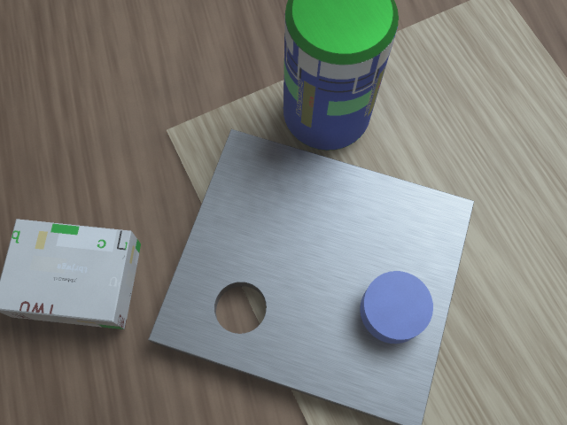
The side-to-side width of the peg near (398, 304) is 4.4 cm.
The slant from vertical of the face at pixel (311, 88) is 0 degrees.
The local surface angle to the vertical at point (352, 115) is 0 degrees.
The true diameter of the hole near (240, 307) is 3.4 cm.
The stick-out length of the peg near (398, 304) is 2.0 cm.
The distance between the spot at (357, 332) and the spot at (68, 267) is 19.2 cm.
